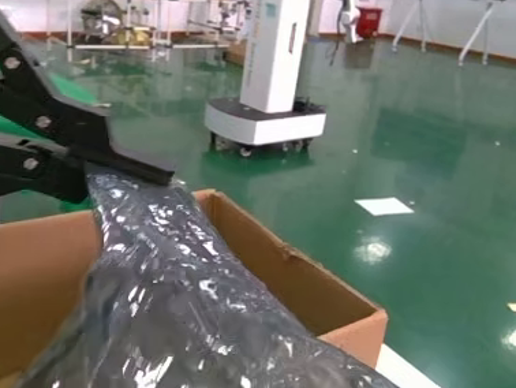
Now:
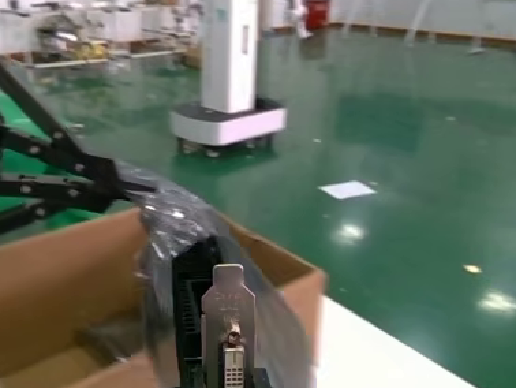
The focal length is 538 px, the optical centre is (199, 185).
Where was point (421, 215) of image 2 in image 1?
[460, 242]
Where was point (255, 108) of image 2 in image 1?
[295, 111]
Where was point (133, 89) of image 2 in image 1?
[171, 79]
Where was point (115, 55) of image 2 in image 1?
[157, 43]
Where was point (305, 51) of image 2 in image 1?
[351, 59]
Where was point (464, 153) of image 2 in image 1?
[511, 182]
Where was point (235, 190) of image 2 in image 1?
[264, 194]
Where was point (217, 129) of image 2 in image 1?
[253, 127]
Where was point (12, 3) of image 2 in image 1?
out of view
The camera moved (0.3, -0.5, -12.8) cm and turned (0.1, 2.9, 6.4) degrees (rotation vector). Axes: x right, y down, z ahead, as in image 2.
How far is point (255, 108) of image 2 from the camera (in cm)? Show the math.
Match in image 1: (295, 111)
Lens distortion: small
Corrected for the turn = (295, 111) rotated by (-0.1, -2.9, -6.4) degrees = (258, 104)
Shift in y = 104 − 108 = -4 px, too small to triangulate
Depth ≈ 353.2 cm
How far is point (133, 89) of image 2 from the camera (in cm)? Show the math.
Match in image 1: (171, 79)
Lens distortion: small
Corrected for the turn = (171, 79) rotated by (-0.1, -2.9, -6.4) degrees = (132, 85)
Shift in y = 85 − 89 = -4 px, too small to triangulate
Depth ≈ 507.9 cm
